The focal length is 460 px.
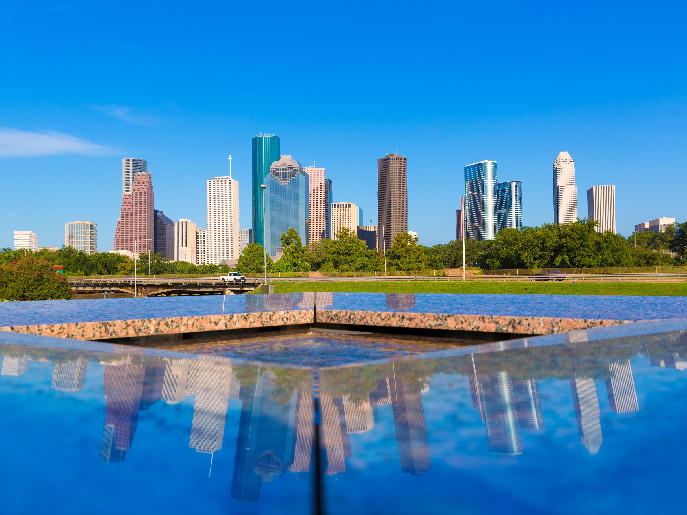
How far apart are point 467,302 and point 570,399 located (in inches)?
165

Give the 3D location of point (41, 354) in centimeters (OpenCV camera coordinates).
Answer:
(-179, 58, 270)

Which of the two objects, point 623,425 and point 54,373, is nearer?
point 623,425

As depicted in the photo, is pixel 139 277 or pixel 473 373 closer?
pixel 473 373

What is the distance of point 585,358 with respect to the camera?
7.43 feet

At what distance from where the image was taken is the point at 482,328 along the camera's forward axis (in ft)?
13.9

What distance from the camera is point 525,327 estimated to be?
401 cm

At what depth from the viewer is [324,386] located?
1812mm

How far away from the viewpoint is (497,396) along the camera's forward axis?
5.34ft

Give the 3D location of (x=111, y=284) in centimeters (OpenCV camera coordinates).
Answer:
(-3616, 429, 7104)

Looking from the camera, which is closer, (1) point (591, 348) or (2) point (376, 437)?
(2) point (376, 437)

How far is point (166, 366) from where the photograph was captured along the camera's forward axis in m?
2.28

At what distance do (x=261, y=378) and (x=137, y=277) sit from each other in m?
83.7

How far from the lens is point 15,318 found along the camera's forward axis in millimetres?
4574

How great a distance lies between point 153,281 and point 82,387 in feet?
242

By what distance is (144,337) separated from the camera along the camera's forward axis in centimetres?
438

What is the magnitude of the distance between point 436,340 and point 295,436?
3537 mm

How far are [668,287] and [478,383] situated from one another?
2996 centimetres

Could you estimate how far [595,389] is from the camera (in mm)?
1706

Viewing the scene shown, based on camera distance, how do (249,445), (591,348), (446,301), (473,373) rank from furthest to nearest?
1. (446,301)
2. (591,348)
3. (473,373)
4. (249,445)

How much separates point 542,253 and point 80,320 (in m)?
67.6

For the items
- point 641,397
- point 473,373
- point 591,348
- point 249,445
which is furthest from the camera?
point 591,348

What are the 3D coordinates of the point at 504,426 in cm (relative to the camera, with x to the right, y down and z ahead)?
(47, 50, 134)
